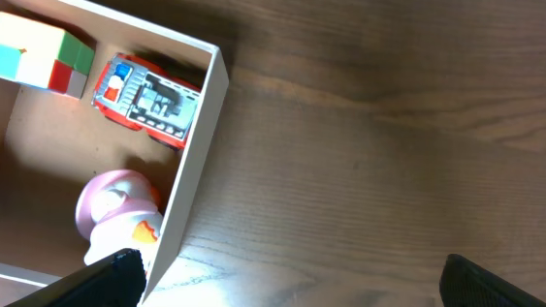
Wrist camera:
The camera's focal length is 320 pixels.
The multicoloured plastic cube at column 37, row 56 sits 27.1 centimetres from the gripper's fingertips.
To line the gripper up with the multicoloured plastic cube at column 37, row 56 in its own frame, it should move 19.7 centimetres left and 4.5 centimetres up.
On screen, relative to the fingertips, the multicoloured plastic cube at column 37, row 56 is higher.
